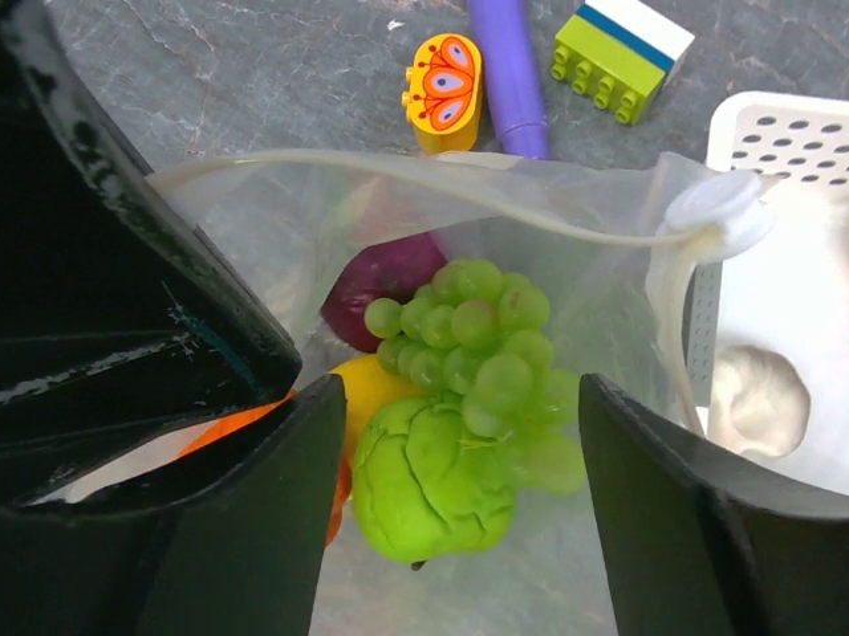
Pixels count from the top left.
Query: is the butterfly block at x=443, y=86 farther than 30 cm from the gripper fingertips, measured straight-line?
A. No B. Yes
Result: A. No
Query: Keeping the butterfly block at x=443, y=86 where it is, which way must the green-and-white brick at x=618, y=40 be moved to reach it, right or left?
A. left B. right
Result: A. left
